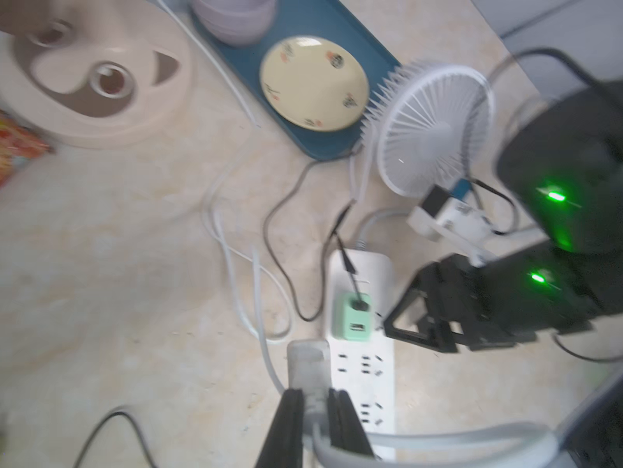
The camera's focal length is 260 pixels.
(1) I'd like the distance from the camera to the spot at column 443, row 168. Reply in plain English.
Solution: The spot at column 443, row 168 lies at roughly 321 mm from the camera.
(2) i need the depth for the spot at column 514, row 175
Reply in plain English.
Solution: Relative to the camera, the spot at column 514, row 175 sits at a depth of 131 mm.
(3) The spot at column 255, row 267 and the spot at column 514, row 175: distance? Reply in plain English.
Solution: The distance from the spot at column 255, row 267 to the spot at column 514, row 175 is 235 mm.
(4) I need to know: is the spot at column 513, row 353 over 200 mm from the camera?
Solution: Yep.
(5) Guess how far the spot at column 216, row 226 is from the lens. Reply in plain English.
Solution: Looking through the camera, the spot at column 216, row 226 is about 296 mm away.
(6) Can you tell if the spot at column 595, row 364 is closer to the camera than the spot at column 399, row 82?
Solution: Nope.
